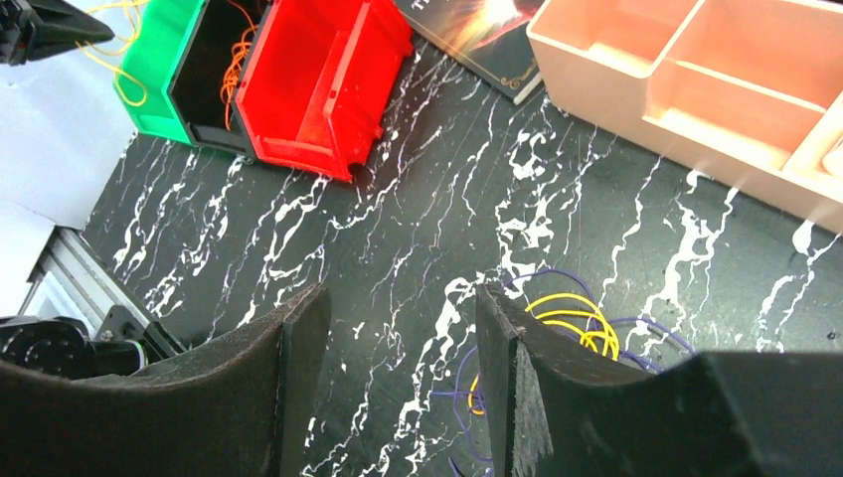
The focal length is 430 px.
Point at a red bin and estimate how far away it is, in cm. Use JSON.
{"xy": [332, 47], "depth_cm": 47.1}
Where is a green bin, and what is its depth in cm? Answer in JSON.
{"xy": [153, 55], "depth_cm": 54.3}
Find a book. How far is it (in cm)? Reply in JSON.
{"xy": [475, 29], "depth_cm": 38.9}
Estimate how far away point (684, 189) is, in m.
0.292
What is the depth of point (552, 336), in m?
0.096
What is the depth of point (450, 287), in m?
0.351
